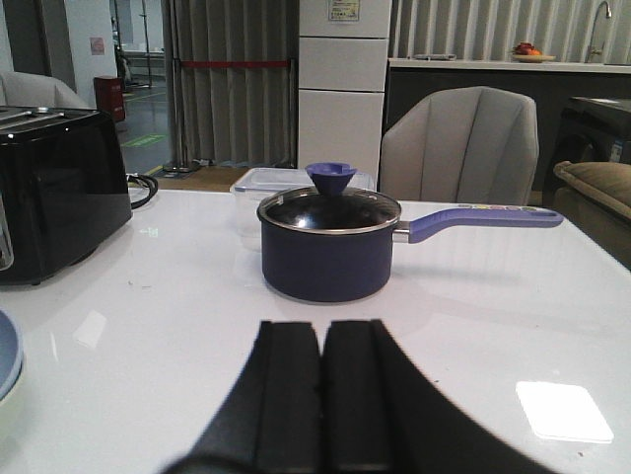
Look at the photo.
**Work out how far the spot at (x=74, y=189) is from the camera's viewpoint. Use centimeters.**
approx. 61 centimeters

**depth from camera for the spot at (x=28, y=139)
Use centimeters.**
approx. 53 centimeters

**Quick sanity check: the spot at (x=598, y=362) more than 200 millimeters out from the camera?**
yes

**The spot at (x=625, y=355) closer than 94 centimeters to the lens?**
yes

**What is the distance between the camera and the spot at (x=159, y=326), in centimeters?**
approx. 50 centimeters

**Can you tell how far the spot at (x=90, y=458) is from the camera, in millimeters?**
approx. 338 millimeters

